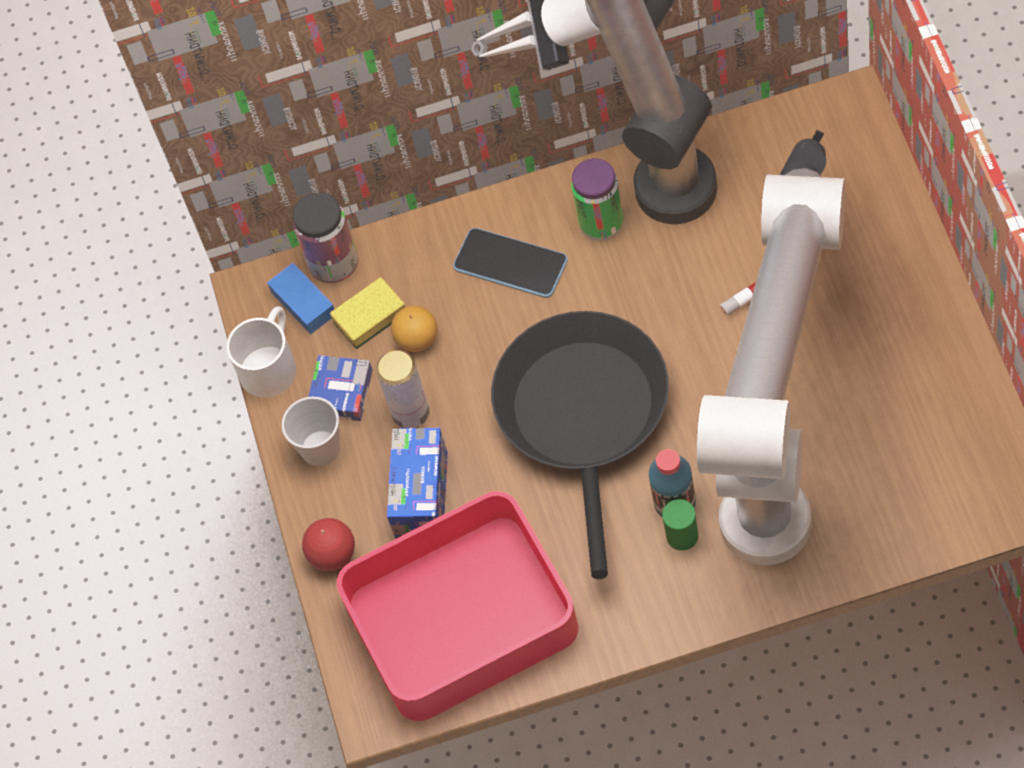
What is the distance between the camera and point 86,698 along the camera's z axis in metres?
4.430

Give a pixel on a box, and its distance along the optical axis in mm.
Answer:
(342, 384), 3807 mm

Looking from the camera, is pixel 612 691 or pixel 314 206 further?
pixel 612 691

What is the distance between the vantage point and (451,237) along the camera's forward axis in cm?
393.1

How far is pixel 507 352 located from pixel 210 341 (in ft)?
3.482

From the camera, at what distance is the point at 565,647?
361.0cm

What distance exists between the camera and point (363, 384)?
380.4 cm

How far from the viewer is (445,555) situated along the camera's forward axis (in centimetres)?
369.4

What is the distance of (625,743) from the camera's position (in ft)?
14.048

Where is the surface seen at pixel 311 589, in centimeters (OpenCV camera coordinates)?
(-26.6, 27.2, 369.8)

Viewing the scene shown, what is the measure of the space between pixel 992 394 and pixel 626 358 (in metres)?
0.494

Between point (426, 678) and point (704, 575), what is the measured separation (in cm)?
38.6

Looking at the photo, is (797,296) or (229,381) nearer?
(797,296)

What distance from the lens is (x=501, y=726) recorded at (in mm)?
4320

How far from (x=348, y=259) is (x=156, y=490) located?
866mm

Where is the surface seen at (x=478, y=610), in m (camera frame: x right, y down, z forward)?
(-0.044, 0.296, 3.650)

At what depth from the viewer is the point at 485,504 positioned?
3.663 m

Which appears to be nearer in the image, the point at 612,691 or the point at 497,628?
the point at 497,628

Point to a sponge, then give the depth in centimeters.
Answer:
(367, 313), 385.5 centimeters
